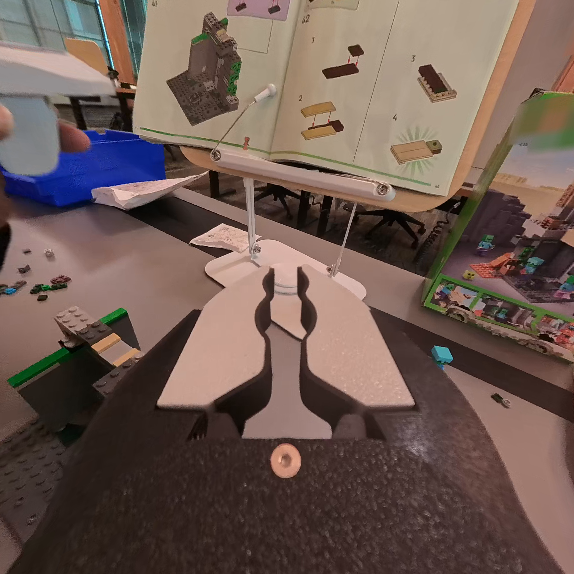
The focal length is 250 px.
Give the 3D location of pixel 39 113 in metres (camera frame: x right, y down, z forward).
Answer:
(-0.130, -0.091, 0.130)

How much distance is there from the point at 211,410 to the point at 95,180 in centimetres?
64.5

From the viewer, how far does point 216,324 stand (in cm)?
8.8

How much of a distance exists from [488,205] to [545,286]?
12.2cm

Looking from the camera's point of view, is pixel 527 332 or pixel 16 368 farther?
pixel 527 332

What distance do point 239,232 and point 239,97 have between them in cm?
25.1

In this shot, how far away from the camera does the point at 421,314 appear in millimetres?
376

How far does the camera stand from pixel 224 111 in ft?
0.925

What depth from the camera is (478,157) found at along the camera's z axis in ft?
6.056

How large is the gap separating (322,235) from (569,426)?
197.0 cm

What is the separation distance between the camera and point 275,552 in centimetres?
3.9

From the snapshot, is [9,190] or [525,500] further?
[9,190]

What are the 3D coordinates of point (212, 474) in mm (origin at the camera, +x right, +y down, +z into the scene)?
(-14, 35, 48)

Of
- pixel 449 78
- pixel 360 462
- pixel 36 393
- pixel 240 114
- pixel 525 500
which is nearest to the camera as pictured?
pixel 360 462

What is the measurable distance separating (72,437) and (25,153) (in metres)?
0.204

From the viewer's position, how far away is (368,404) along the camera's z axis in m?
0.064

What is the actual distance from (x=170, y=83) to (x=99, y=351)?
31.8cm

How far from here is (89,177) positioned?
0.507 metres

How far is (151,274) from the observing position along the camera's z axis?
0.375 metres

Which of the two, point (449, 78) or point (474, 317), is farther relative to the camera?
point (474, 317)

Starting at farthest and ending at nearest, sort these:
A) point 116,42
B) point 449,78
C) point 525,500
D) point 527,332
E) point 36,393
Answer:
point 116,42 → point 527,332 → point 449,78 → point 525,500 → point 36,393

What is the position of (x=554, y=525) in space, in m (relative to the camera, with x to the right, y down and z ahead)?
(0.204, 0.182, 0.194)

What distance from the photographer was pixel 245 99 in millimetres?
275
